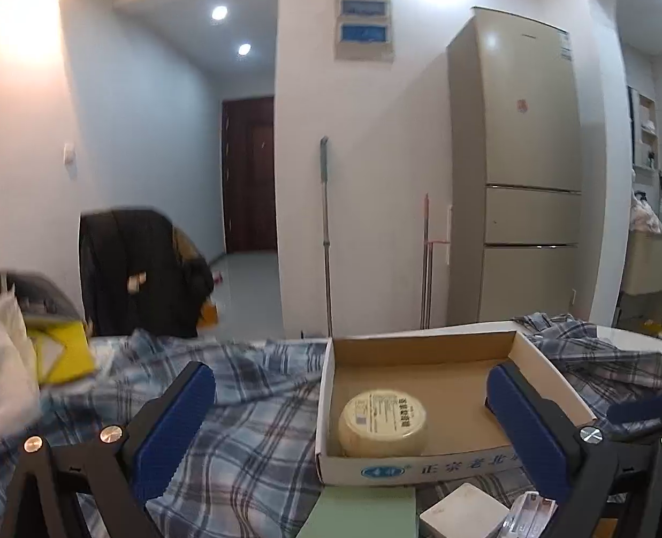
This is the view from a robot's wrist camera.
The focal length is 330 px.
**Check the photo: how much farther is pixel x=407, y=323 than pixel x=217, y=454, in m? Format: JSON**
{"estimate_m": 1.62}

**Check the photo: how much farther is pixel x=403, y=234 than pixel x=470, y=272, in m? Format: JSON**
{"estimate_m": 0.28}

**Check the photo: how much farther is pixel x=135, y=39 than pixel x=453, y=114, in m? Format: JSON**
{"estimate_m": 0.28}

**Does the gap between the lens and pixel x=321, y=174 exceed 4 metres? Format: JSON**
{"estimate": false}

